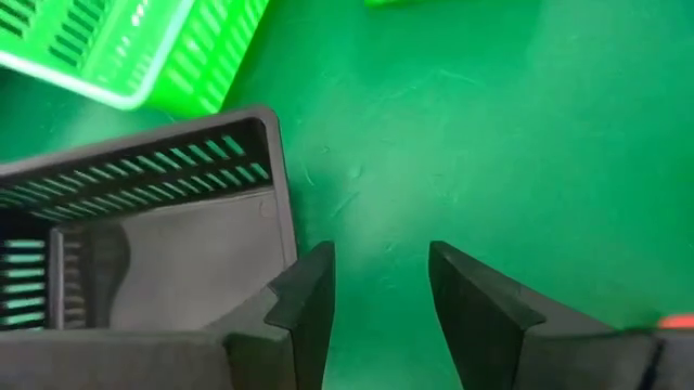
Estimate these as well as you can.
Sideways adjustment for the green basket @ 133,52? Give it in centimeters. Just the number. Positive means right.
-12.8

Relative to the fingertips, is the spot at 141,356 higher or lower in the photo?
lower

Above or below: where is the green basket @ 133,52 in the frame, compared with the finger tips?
above

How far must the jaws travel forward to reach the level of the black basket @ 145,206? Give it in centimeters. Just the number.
6.0

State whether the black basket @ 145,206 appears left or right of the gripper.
left

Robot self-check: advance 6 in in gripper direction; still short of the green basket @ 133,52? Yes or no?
no

